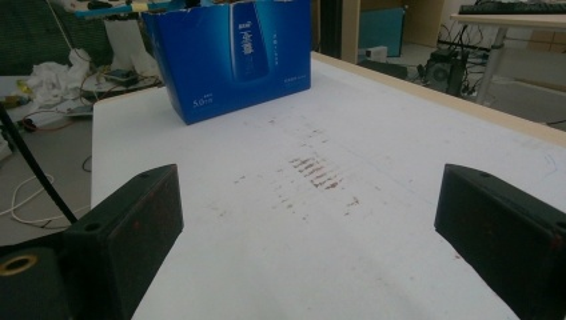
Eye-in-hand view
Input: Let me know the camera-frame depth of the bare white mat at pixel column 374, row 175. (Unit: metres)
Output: Looks like 0.346 metres.
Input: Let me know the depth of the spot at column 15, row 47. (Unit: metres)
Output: Looks like 3.153 metres.
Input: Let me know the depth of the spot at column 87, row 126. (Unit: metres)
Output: Looks like 2.635 metres.
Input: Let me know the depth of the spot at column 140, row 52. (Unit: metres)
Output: Looks like 2.979 metres.
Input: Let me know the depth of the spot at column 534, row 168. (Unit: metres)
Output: Looks like 0.327 metres.
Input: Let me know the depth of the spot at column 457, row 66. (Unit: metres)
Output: Looks like 1.560 metres.
